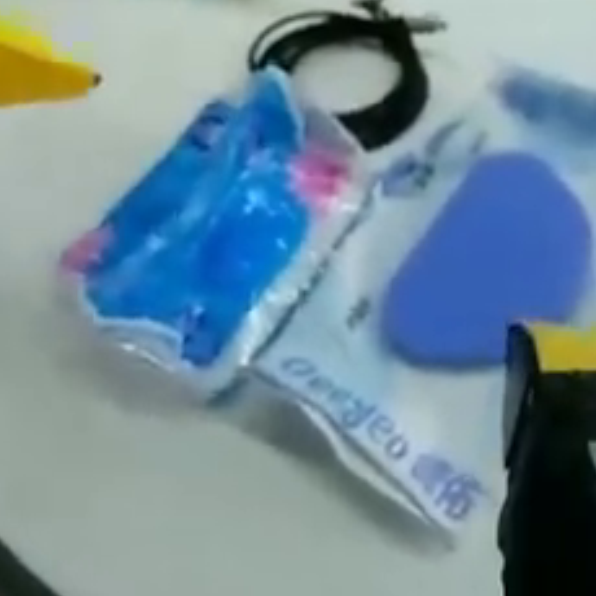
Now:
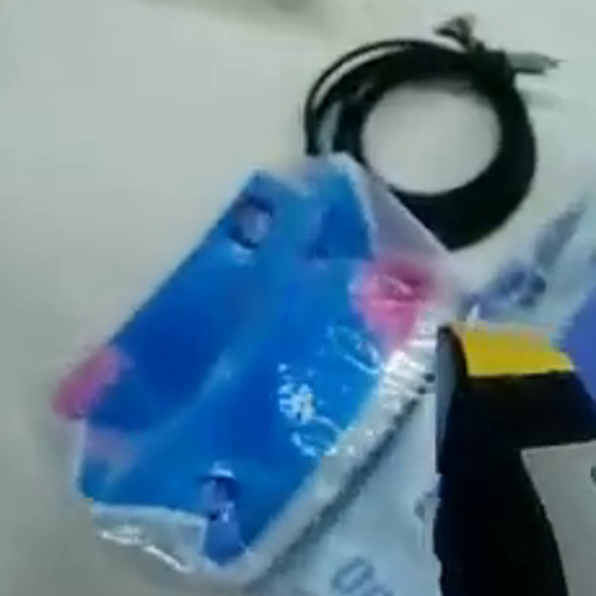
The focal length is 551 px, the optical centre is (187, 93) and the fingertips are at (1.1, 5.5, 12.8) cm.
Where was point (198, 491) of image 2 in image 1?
[174, 319]
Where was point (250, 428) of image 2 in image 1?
[212, 273]
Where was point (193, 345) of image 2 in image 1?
[167, 219]
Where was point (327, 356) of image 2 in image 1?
[268, 222]
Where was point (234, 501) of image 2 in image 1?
[202, 329]
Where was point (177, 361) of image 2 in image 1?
[155, 231]
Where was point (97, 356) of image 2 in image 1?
[90, 235]
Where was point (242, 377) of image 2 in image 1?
[204, 238]
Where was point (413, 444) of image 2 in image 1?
[337, 279]
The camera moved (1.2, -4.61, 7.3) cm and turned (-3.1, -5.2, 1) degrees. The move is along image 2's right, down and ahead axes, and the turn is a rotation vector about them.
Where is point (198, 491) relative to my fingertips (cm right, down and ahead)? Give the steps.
Same point in image 1: (174, 319)
Lens distortion: too large to triangulate
Estimated depth ≈ 13.7 cm
Right of the camera ≈ 0.3 cm
Down from the camera ≈ 12.2 cm
Offset = (right, down, depth) - fingertips = (0.3, 12.2, 13.7) - (1.1, 5.5, 12.8) = (-0.8, 6.7, 0.9) cm
Would the fingertips close on that exact spot? no
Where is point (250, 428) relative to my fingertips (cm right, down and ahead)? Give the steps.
Same point in image 1: (212, 273)
Lens distortion: too large to triangulate
Estimated depth ≈ 14.7 cm
Right of the camera ≈ 1.9 cm
Down from the camera ≈ 10.4 cm
Offset = (right, down, depth) - fingertips = (1.9, 10.4, 14.7) - (1.1, 5.5, 12.8) = (0.8, 4.9, 1.9) cm
Would the fingertips close on that exact spot? no
